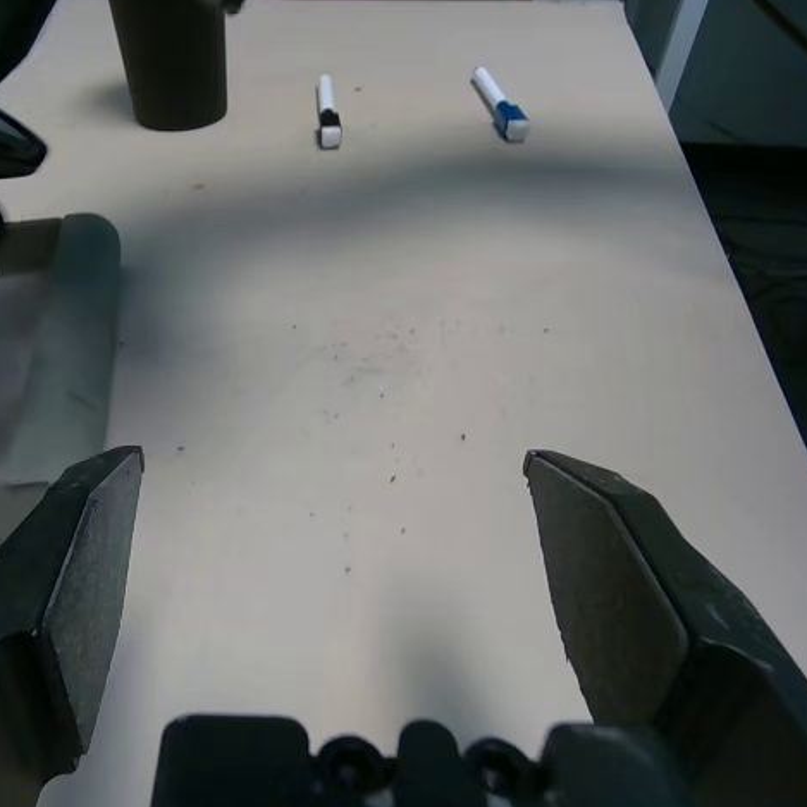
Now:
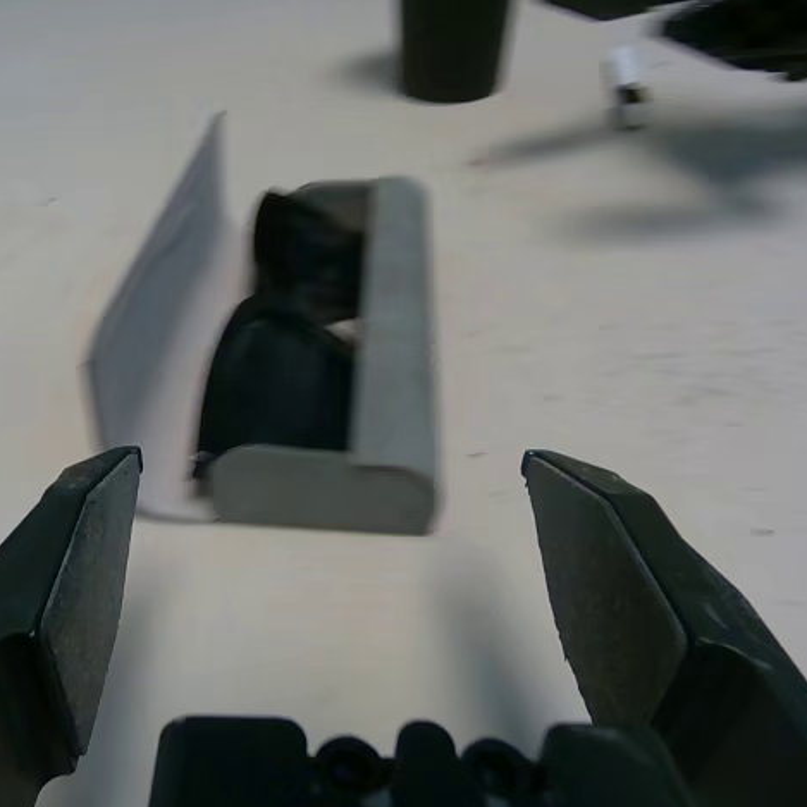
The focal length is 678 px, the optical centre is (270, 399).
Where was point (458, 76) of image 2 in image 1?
[184, 105]
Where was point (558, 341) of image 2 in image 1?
[248, 345]
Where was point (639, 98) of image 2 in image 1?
[337, 122]
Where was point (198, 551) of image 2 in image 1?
out of view
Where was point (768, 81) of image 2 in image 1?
[443, 106]
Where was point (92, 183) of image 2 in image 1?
out of view
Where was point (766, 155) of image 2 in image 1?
[435, 169]
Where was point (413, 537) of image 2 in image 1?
hidden
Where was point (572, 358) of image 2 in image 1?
[258, 359]
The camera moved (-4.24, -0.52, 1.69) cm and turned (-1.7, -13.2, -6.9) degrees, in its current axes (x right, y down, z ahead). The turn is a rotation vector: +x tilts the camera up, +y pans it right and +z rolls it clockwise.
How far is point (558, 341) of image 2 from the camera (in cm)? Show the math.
Same point in image 1: (248, 345)
Lens distortion: small
Without the rotation = (248, 345) rotated by (1.7, 13.2, 6.9) degrees = (414, 331)
Disparity in x = 414 - 558 = -144 px
Pixels from centre = 414 - 270 = 144 px
Depth = (focal length × move right - pixels from centre × move ahead) / disparity = (678 × (-4.24) - 144 × 1.69) / (-144) = (-2874.72 - 243.36) / (-144) = -3118.08 / (-144) = 21.7 cm
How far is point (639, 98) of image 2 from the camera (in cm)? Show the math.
Same point in image 1: (337, 122)
Lens distortion: small
Without the rotation = (337, 122) rotated by (1.7, 13.2, 6.9) degrees = (540, 102)
Disparity in x = 540 - 639 = -99 px
Pixels from centre = 540 - 270 = 270 px
Depth = (focal length × move right - pixels from centre × move ahead) / disparity = (678 × (-4.24) - 270 × 1.69) / (-99) = (-2874.72 - 456.3) / (-99) = -3331.02 / (-99) = 33.6 cm
